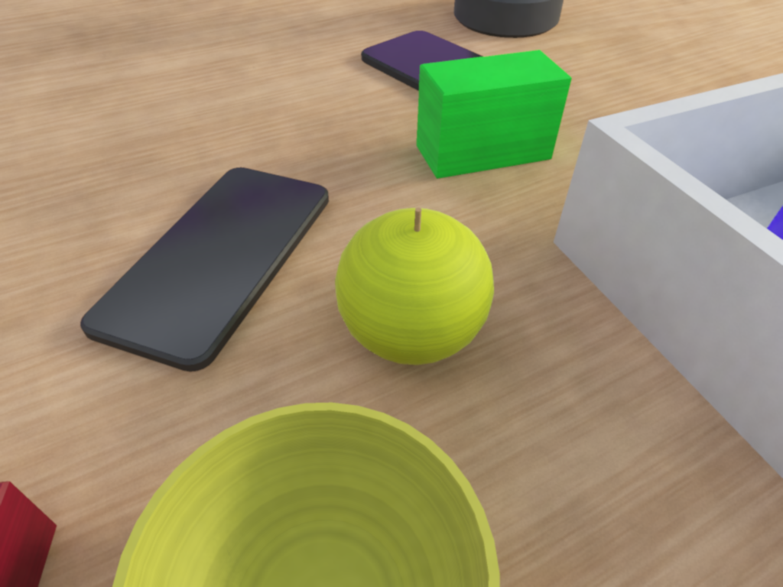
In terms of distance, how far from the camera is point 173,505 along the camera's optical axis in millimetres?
172

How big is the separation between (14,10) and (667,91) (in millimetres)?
608

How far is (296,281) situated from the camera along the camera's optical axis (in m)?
0.291

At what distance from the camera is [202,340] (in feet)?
0.831

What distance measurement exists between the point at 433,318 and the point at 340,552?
90mm

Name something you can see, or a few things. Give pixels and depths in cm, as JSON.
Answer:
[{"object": "block", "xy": [489, 111], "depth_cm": 33.2}]

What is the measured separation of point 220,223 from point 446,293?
0.156 meters

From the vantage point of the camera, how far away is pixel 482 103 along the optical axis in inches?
12.84

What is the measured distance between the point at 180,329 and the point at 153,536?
111mm

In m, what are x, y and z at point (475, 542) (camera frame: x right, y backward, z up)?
(0.025, -0.165, -0.073)

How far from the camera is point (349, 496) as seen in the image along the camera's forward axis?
201 millimetres

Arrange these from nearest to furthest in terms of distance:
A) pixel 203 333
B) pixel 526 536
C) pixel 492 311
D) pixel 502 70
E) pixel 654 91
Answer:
pixel 526 536 < pixel 203 333 < pixel 492 311 < pixel 502 70 < pixel 654 91

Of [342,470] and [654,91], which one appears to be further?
[654,91]

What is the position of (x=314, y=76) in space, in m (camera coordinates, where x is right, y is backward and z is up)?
(-0.062, -0.455, 0.177)

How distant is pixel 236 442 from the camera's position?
18.5 centimetres

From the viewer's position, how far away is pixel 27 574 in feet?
0.600

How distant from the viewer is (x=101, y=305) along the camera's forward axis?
0.267 meters

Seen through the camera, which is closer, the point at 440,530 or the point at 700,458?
the point at 440,530
